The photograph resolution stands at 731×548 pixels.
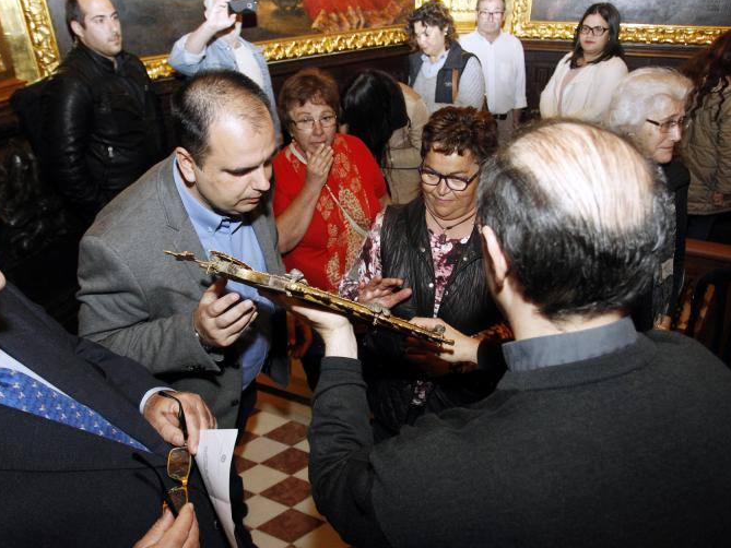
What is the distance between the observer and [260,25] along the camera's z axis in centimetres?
630

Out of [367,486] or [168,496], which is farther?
[168,496]

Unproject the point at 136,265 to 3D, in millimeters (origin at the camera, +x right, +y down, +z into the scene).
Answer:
(-797, -28, 1897)

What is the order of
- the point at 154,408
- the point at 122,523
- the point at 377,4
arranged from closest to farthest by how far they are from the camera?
1. the point at 122,523
2. the point at 154,408
3. the point at 377,4

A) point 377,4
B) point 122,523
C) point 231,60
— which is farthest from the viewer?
point 377,4

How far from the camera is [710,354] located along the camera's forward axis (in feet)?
3.81

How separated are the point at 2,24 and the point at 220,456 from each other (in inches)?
168

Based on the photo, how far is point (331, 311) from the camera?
153 centimetres

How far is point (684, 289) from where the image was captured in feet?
13.1

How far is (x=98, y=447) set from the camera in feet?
4.42

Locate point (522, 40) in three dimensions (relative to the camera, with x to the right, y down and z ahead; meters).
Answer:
(2.61, -3.87, 9.21)

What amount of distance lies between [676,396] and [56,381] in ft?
4.86

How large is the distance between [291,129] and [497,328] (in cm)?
167

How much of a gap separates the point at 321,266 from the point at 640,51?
7726 millimetres

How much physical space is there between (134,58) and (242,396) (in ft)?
9.72

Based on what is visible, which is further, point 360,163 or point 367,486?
point 360,163

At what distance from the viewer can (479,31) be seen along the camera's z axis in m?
6.74

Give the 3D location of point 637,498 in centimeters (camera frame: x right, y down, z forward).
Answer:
(48, 39, 97)

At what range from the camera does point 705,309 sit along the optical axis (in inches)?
142

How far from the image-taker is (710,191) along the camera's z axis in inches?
193

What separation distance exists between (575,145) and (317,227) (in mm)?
2054

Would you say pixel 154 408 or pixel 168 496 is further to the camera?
pixel 154 408

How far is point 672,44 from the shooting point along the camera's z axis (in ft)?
27.1
